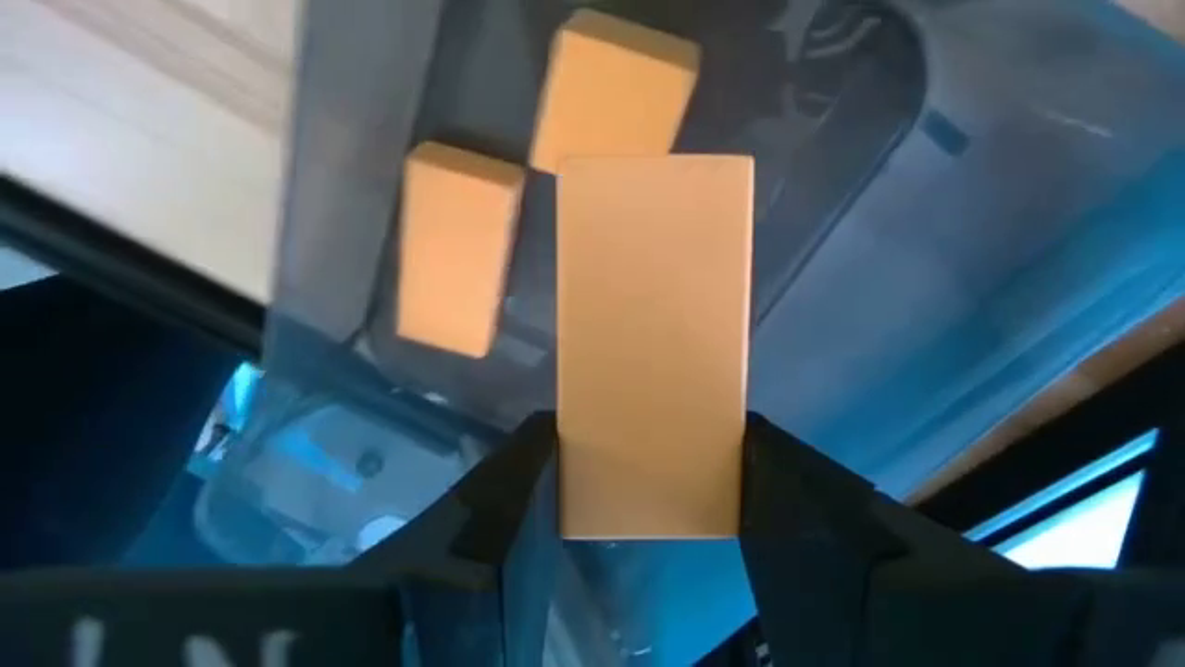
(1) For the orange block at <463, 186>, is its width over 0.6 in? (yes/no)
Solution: Yes
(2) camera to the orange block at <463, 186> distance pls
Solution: 17.1 cm
